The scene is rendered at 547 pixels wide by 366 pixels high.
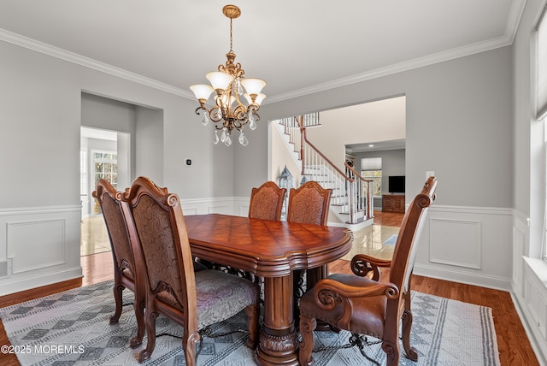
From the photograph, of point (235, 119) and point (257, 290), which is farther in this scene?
point (235, 119)

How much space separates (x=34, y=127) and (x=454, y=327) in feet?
14.1

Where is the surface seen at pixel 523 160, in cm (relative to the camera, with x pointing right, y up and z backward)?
(208, 19, -225)

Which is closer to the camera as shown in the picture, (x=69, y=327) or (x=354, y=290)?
(x=354, y=290)

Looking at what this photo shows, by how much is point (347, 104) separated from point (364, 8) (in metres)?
1.62

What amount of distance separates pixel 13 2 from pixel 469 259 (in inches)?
191

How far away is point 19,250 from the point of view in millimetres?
2771

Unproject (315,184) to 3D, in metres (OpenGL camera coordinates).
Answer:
(0.41, -0.01, -2.61)

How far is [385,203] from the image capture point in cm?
1014

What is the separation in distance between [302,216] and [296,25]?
178cm

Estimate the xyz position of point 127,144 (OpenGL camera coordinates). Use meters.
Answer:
(-2.45, 0.65, -4.54)

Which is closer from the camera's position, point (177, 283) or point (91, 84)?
point (177, 283)

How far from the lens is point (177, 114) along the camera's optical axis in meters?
4.27

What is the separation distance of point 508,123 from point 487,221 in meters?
1.01

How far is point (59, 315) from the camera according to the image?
2.19m

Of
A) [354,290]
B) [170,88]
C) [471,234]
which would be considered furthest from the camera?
[170,88]

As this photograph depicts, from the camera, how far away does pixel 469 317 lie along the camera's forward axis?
84.0 inches

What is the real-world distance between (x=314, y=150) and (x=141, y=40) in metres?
4.97

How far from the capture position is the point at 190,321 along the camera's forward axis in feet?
4.20

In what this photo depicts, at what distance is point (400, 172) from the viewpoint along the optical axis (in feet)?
33.3

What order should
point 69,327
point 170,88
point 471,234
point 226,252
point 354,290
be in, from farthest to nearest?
1. point 170,88
2. point 471,234
3. point 69,327
4. point 226,252
5. point 354,290

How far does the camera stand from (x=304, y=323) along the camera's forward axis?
4.73 ft

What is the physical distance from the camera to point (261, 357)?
152 cm
